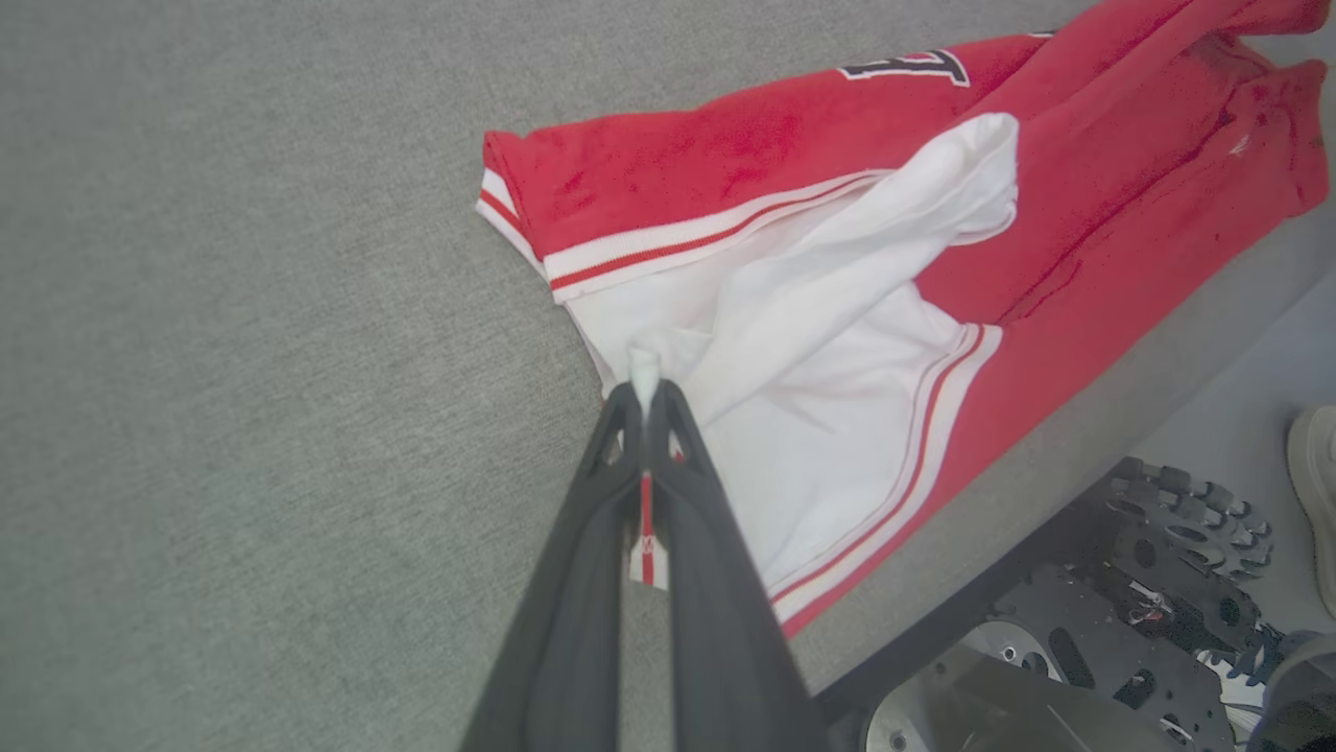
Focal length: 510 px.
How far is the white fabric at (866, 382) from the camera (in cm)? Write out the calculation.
Actual size ≈ 12.1 cm
Edge pixels: (792, 215), (921, 503)
Apparent size = √((921 - 792)² + (503 - 215)²) = 316 px
Depth = focal length × actual size / apparent size = 510 × 12.1 / 316 = 19.5 cm
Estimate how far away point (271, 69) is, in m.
0.200
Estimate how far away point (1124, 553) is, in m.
0.442
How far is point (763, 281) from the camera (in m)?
0.179
